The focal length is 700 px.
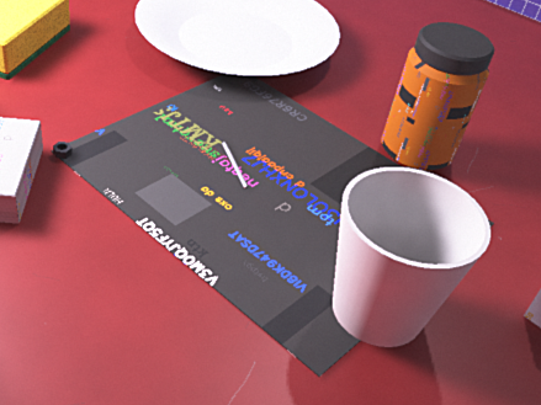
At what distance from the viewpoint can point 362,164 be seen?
1.908 ft

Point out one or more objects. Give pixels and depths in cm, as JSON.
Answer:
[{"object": "plate", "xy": [237, 25], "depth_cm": 72.2}, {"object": "cup", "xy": [410, 230], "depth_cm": 45.8}]

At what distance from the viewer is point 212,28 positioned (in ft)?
2.327

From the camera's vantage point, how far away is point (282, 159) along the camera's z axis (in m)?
0.571

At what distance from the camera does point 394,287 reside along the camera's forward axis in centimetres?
39.3

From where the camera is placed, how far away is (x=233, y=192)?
0.531 m

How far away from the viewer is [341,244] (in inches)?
16.25

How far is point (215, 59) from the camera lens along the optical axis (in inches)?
26.19

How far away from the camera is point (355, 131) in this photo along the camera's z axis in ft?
2.030
